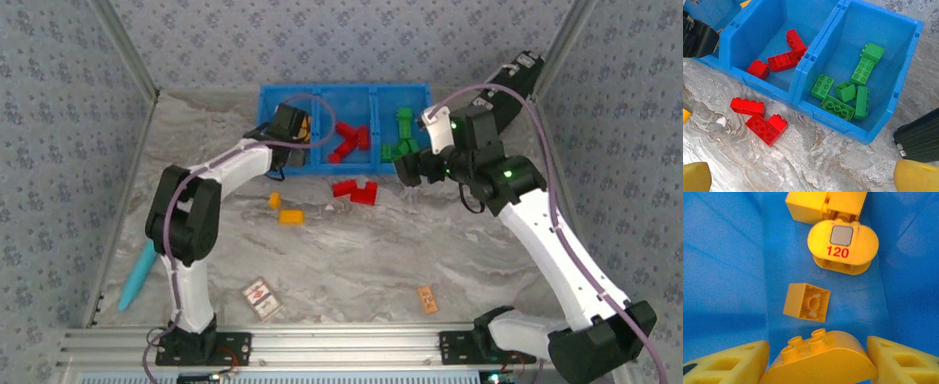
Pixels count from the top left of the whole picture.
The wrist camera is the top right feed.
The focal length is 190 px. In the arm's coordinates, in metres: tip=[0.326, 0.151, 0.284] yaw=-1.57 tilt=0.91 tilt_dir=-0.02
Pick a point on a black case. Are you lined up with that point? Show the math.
Black case: pixel (927, 133)
Going straight down, the gripper lands at: (800, 187)
Gap right in the image: about 0.178 m
Gap up in the image: about 0.062 m
Image right, in the arm's axes = (cos(yaw), sin(yaw)) = (cos(-1.57), sin(-1.57)) = (0.001, -1.000)
Image up, in the arm's axes = (-sin(yaw), cos(yaw)) = (1.000, 0.001)
Move = gap right * image right + gap up * image up = 0.178 * (0.001, -1.000) + 0.062 * (1.000, 0.001) = (0.062, -0.178) m
New position = tip + move = (0.326, 0.151) + (0.062, -0.178) = (0.388, -0.027) m
Length of the move = sqrt(0.062^2 + (-0.178)^2) = 0.188 m
Lined up (within 0.02 m)? 0.188 >= 0.02, so no
